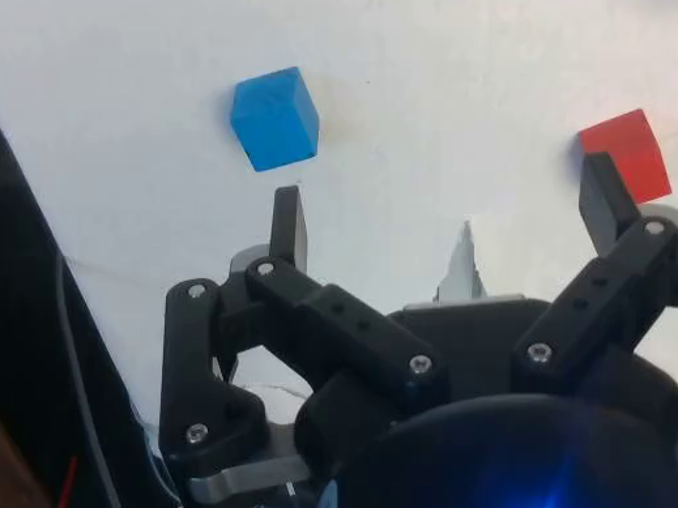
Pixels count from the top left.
Prompt: How do the spot at pixel [580, 58] and the spot at pixel [114, 222] compare, which is closer to the camera?
Response: Of the spot at pixel [114, 222] and the spot at pixel [580, 58], the one nearer the lens is the spot at pixel [580, 58].

Prompt: What's the 3D distance the blue block seen at [274, 118] to the spot at pixel [446, 39]? Roughly is fine.
Response: In the real scene, the blue block seen at [274, 118] and the spot at pixel [446, 39] are separated by 0.13 meters, point to point.

Prompt: How far do you reckon the spot at pixel [111, 345] is from the spot at pixel [12, 478]? Roughly is fine.
Response: The estimated distance from the spot at pixel [12, 478] to the spot at pixel [111, 345] is 0.37 meters.

Prompt: Of the two, the blue block seen at [274, 118] and the spot at pixel [12, 478], which is closest to the camera?
Response: Of the two, the blue block seen at [274, 118] and the spot at pixel [12, 478], the one nearest the camera is the blue block seen at [274, 118].

Prompt: Determine whether the spot at pixel [446, 39] or the spot at pixel [20, 393] is closer to the camera.
Response: Between the spot at pixel [446, 39] and the spot at pixel [20, 393], the one that comes first in depth is the spot at pixel [446, 39].

Prompt: How much is the distance from the spot at pixel [580, 58] to the spot at pixel [344, 233]? Roughly is fine.
Response: The estimated distance from the spot at pixel [344, 233] to the spot at pixel [580, 58] is 0.24 meters.

